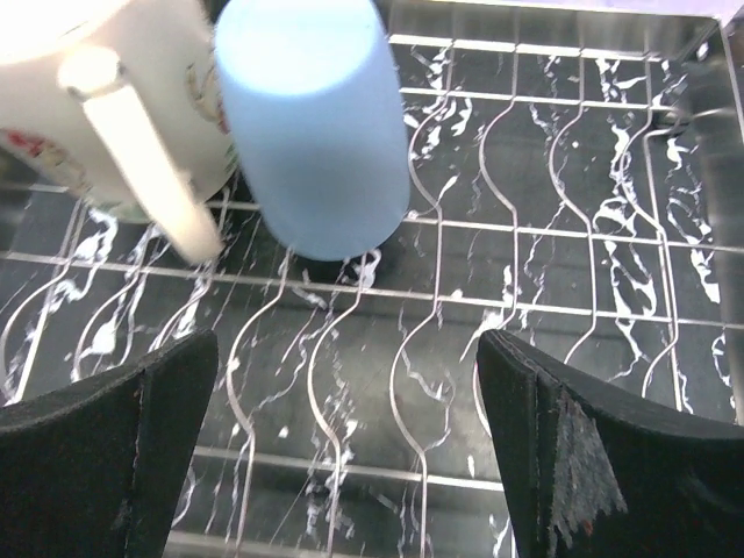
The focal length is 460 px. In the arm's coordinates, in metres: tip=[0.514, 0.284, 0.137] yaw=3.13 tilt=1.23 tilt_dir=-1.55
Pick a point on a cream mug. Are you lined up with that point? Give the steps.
Cream mug: pixel (112, 105)
Where the gripper would land, going straight down: (369, 382)
Error right in the image: about -0.074 m
Error up in the image: about 0.069 m
Image right, in the arm's axes = (cos(yaw), sin(yaw)) = (cos(3.13), sin(3.13)) = (-1.000, 0.012)
Image up, in the arm's axes = (-sin(yaw), cos(yaw)) = (-0.012, -1.000)
Move = error right * image right + error up * image up = -0.074 * (-1.000, 0.012) + 0.069 * (-0.012, -1.000) = (0.073, -0.070) m
Target = tip + move = (0.514, 0.284) + (0.073, -0.070) = (0.587, 0.214) m
Distance to move = sqrt(0.073^2 + (-0.070)^2) = 0.101 m
Lined up (within 0.02 m)? 0.101 >= 0.02, so no
